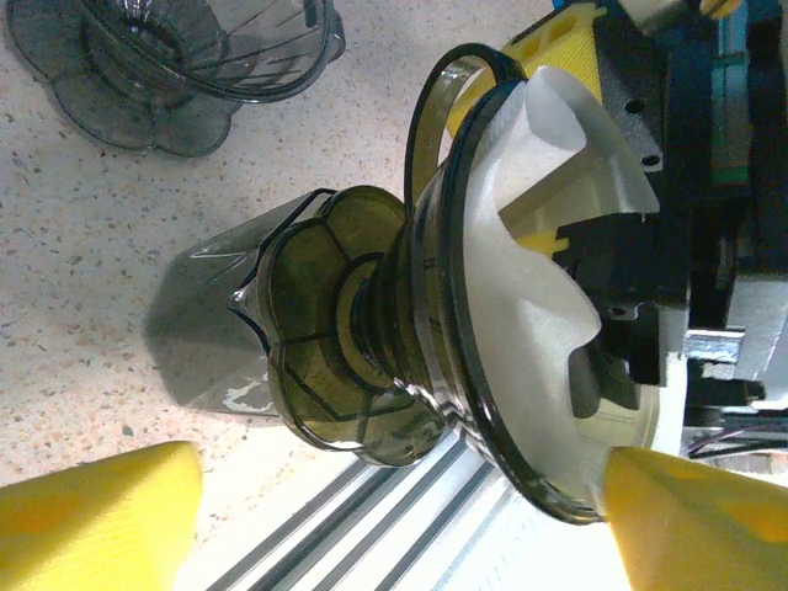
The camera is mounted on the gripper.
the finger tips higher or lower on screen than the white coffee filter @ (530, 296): lower
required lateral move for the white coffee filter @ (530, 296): right
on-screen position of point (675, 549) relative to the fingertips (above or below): below
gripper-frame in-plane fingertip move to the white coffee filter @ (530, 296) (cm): 2.3 to the right and 3.4 up
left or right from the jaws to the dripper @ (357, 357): left
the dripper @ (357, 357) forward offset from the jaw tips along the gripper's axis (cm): 6.2
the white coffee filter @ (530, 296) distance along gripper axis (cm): 0.9
